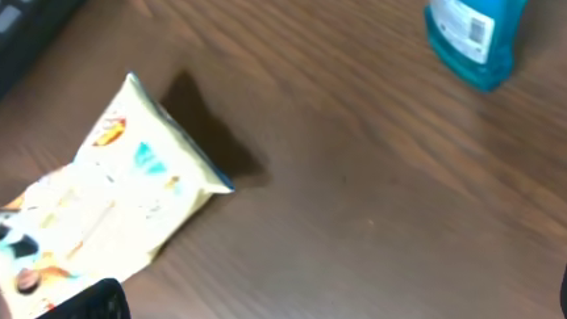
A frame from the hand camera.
Q1. Estimate the camera's range to pixel (196, 143). Answer in inches. Reply in plain English.
A1. 14.8 inches, roughly.

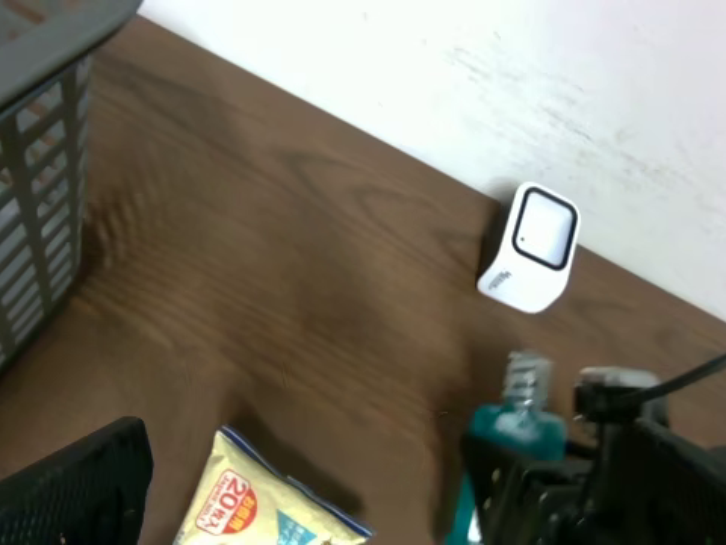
Q2. Estimate the camera's range to pixel (457, 206). Answer in inches. Reply in plain English.
A2. 24.3 inches, roughly.

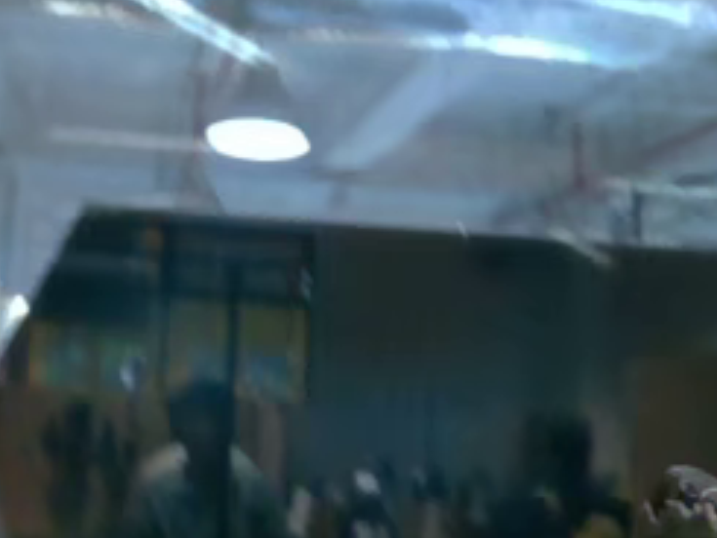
Q3. Estimate the camera's range to pixel (16, 54). Answer in inches. Reply in plain English.
A3. 42.7 inches, roughly.

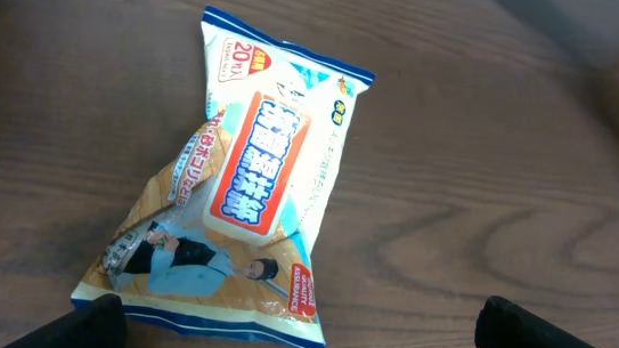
Q4. Estimate the camera's range to pixel (402, 208). Answer in inches. Reply in plain English.
A4. 11.8 inches, roughly.

